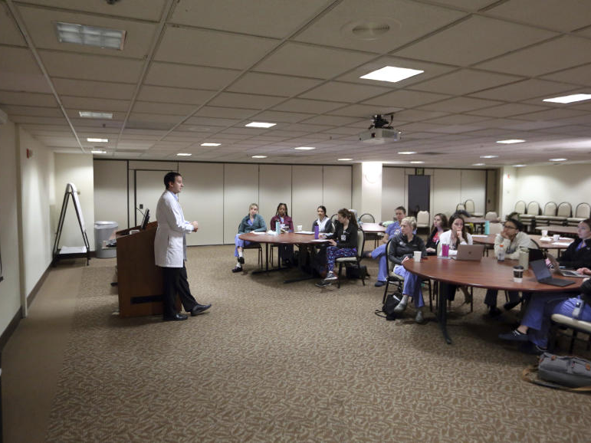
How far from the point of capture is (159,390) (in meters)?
3.10

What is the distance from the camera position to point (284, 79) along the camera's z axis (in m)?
3.14

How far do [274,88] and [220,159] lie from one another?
7.55 m

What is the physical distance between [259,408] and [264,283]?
3.90m

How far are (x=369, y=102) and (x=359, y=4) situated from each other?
2.19 meters

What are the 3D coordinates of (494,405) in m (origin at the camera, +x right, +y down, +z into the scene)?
(1.46, 1.35, 3.05)

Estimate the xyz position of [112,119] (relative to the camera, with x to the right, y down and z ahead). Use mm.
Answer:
(-2232, -1237, 4771)

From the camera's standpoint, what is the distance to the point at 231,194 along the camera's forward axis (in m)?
11.7

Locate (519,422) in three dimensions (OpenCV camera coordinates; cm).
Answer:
(151, 136, 283)

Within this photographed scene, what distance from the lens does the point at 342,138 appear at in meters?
6.69

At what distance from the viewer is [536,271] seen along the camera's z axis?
4.01 m

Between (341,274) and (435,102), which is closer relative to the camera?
(435,102)

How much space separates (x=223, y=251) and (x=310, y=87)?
24.5 ft

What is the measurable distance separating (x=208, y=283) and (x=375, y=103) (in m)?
4.19

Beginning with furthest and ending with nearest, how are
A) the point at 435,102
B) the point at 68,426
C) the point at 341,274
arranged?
the point at 341,274
the point at 435,102
the point at 68,426

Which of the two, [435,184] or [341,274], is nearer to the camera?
[341,274]

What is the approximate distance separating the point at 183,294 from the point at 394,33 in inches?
151

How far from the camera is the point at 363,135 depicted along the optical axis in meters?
4.93

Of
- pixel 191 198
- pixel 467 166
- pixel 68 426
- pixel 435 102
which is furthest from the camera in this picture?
pixel 467 166

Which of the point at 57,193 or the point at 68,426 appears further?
the point at 57,193

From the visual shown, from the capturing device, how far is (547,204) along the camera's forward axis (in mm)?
14514

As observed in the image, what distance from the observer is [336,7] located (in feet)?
6.24

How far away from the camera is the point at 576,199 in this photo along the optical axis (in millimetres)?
14027
